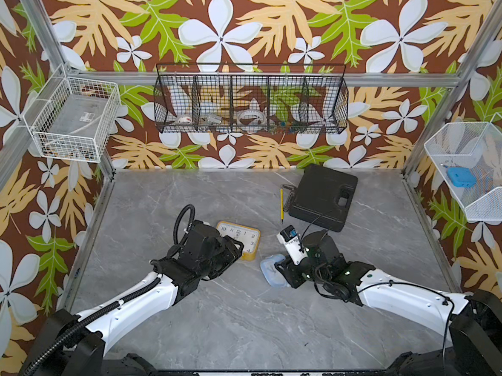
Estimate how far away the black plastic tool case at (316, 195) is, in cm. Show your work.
Endpoints: (282, 185), (350, 205)
True span ≈ 24.9 cm
Span in pixels = √((350 − 282)² + (205 − 185)²) = 71 px
Focal length ≈ 310 px
Depth = focal length × true span / span in pixels = 310 × 24.9 / 71 = 108.7 cm
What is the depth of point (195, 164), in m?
1.252
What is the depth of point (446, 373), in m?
0.526
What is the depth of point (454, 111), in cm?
100.8
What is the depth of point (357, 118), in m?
1.087
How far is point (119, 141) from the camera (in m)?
1.154
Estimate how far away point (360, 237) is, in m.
1.051
